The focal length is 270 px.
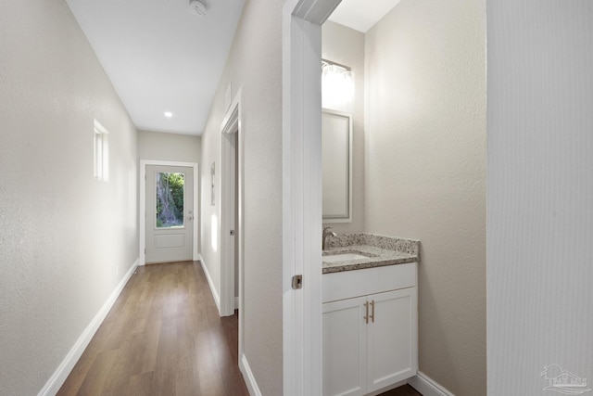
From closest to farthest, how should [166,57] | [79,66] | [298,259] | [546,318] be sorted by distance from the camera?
1. [546,318]
2. [298,259]
3. [79,66]
4. [166,57]

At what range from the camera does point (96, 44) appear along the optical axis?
2469mm

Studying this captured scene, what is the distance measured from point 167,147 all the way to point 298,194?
5080 mm

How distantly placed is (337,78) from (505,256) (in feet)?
6.88

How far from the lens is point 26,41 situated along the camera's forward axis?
1.47 m

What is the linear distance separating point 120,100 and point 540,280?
4.61 meters

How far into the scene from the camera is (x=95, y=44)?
2.46 m

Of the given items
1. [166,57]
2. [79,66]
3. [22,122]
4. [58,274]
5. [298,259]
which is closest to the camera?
[298,259]

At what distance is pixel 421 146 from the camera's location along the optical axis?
1.82 meters

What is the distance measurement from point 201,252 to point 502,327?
539 centimetres

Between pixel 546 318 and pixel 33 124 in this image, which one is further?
pixel 33 124

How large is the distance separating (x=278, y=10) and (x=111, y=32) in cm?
190

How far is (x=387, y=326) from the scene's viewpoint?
1662 millimetres

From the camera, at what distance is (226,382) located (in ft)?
6.09

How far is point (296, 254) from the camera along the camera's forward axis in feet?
3.57

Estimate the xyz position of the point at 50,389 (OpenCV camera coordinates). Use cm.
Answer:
(-155, 121, 167)

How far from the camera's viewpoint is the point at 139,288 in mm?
3758

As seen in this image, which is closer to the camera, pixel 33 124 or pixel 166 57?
pixel 33 124

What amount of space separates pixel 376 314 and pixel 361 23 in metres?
2.23

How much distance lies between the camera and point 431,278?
1723 millimetres

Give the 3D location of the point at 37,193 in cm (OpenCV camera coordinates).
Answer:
(-154, -3, 158)

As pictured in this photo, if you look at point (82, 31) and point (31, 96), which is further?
point (82, 31)

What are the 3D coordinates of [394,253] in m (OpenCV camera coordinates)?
(0.70, 0.40, 1.90)
